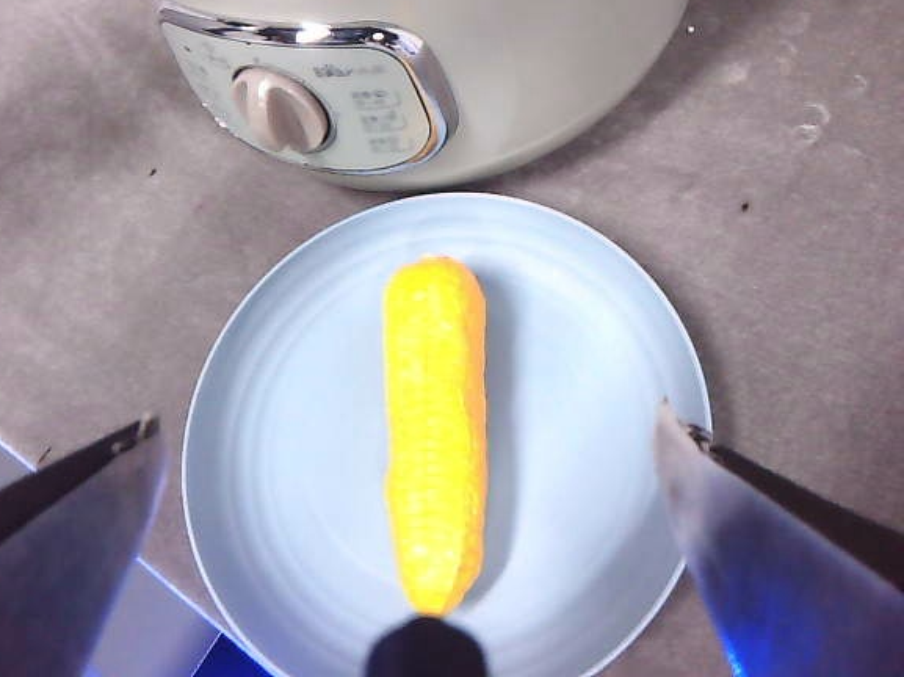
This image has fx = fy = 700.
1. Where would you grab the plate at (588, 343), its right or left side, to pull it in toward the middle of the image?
Left
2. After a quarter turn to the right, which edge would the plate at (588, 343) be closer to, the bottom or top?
Bottom
